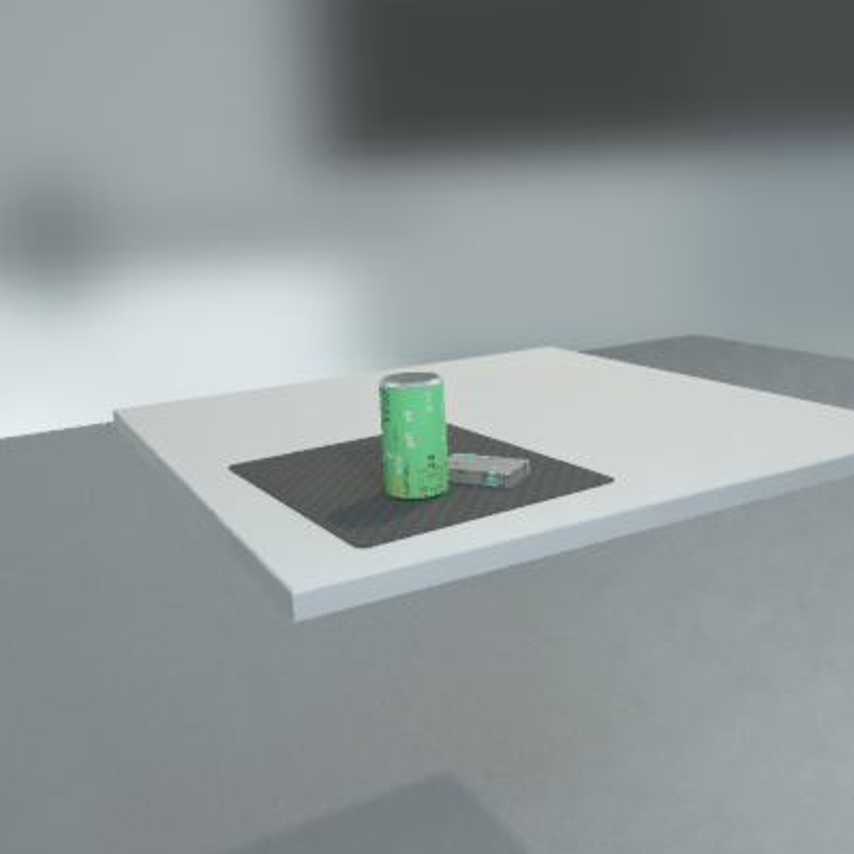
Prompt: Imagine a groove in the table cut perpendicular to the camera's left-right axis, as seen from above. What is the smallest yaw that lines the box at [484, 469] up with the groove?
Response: 61 deg

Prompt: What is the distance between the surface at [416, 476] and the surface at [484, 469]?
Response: 8.5 cm

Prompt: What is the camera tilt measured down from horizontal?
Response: 14 deg

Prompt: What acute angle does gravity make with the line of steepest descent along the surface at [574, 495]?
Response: 87 deg

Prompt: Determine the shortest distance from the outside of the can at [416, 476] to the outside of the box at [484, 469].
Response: 0.8 cm

